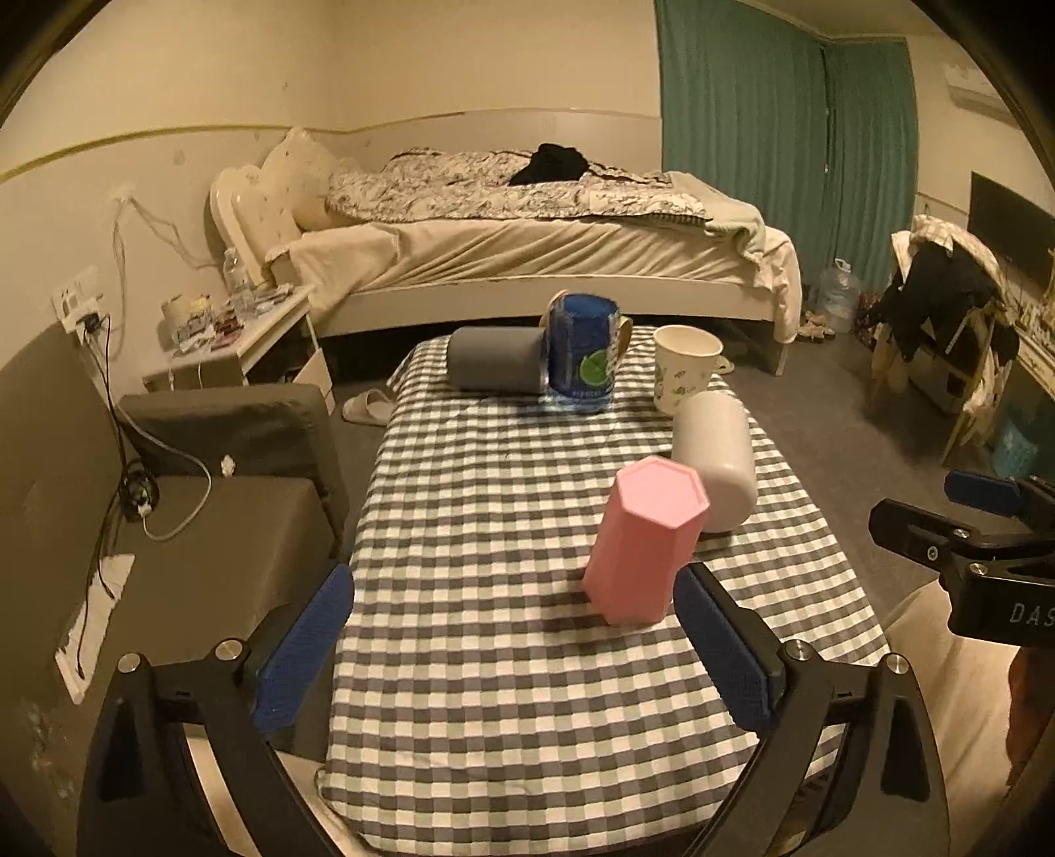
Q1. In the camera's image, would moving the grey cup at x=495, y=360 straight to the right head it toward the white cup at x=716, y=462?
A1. yes

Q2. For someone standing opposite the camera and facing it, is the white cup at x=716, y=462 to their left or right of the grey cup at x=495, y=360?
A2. left

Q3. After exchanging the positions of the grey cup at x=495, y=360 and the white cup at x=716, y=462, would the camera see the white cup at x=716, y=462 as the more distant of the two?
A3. yes

